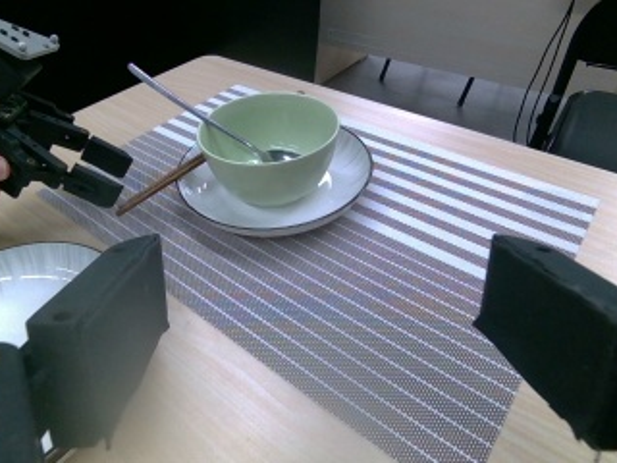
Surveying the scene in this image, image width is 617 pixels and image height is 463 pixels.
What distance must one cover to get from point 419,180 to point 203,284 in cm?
22.8

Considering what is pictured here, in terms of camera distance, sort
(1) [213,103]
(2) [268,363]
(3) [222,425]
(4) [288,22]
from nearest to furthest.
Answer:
(3) [222,425] → (2) [268,363] → (1) [213,103] → (4) [288,22]

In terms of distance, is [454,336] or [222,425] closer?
[222,425]

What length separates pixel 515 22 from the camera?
1.331m

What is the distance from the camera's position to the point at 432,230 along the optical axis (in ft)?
1.187

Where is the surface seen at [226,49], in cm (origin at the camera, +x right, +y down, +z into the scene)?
(-27.6, -61.4, 139.1)

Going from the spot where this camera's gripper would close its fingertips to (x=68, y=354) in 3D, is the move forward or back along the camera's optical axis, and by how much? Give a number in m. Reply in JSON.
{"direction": "back", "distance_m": 0.046}

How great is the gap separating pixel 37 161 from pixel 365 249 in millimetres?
259

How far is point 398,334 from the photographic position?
0.290 meters

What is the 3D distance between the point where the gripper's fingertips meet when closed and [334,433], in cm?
17.2

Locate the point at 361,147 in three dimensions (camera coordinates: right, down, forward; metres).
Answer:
(0.050, -0.080, 0.402)

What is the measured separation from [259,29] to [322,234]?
122.4 cm

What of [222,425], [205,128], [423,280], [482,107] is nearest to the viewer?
[222,425]

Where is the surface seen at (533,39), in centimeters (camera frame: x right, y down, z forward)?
(69.8, -59.9, 133.1)

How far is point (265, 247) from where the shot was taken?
0.352 metres

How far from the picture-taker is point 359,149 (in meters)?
0.405

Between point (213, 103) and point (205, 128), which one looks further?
point (213, 103)

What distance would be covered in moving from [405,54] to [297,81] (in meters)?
1.207

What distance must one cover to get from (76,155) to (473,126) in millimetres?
1611

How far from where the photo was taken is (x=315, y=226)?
1.094 ft

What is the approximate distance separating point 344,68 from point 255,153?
6.371 feet

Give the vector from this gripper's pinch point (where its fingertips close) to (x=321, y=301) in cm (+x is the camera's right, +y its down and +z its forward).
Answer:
(0.6, 4.6, 19.8)

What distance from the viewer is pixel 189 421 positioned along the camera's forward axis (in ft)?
0.817

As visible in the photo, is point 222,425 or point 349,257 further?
point 349,257

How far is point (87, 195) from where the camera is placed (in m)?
0.322

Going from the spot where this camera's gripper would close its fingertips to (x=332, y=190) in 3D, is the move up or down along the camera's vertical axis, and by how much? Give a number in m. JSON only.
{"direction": "up", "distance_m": 0.045}

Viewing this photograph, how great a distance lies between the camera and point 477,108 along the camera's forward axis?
183.2 centimetres
